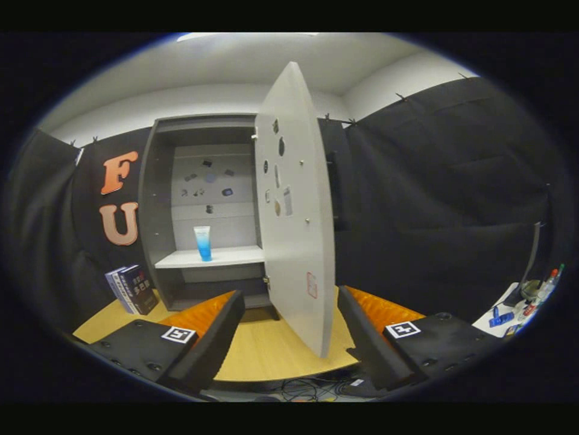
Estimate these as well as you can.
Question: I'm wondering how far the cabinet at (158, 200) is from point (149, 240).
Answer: 207 mm

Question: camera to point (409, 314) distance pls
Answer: 87 mm

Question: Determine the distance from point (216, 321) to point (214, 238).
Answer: 821 mm

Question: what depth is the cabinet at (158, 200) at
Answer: 646 mm

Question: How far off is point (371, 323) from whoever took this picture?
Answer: 87 mm

